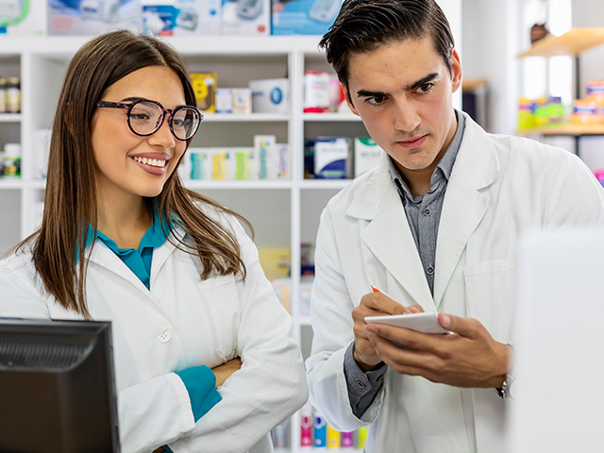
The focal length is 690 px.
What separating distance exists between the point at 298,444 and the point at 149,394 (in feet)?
7.26

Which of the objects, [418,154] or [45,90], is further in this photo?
[45,90]

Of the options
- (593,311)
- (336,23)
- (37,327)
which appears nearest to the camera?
(593,311)

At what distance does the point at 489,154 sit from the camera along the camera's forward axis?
1536mm

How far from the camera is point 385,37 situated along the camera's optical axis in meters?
1.41

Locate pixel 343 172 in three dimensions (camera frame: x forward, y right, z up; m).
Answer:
(3.29, 0.19, 0.25)

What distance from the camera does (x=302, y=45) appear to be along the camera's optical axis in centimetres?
323

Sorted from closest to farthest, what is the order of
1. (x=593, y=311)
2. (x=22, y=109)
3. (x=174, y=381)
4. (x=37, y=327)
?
(x=593, y=311)
(x=37, y=327)
(x=174, y=381)
(x=22, y=109)

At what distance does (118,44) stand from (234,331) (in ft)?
2.17

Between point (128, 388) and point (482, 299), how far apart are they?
0.71m

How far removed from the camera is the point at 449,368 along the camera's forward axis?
122 cm

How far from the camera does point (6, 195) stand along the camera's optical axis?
362 centimetres

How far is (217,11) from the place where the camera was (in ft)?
10.7

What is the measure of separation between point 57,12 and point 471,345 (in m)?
2.80

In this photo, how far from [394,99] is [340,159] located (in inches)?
72.9

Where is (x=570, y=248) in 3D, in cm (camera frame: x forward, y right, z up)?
(53, 20, -2)

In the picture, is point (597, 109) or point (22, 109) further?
point (597, 109)

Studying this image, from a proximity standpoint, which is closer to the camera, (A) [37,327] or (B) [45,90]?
(A) [37,327]

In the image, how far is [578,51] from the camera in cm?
502

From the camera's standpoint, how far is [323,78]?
324 centimetres

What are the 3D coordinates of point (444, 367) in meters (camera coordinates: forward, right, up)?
(1.22, 0.24, -0.24)

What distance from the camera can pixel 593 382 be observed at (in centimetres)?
55

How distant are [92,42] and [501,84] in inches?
205
